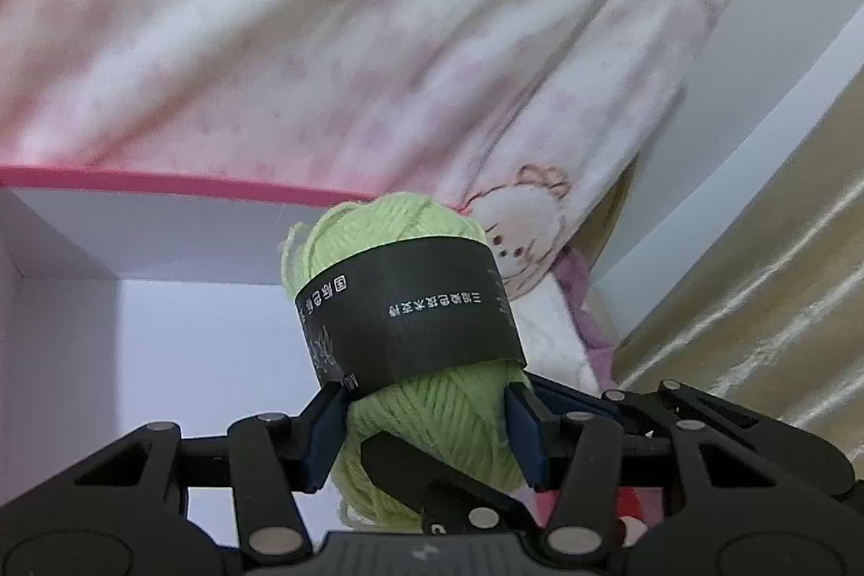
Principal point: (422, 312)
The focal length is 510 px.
> Suppose the camera sits at the origin with axes x right, y down, z forward. Where, in centimetres, is the black label?
(-0.3, 0.9, 14.1)
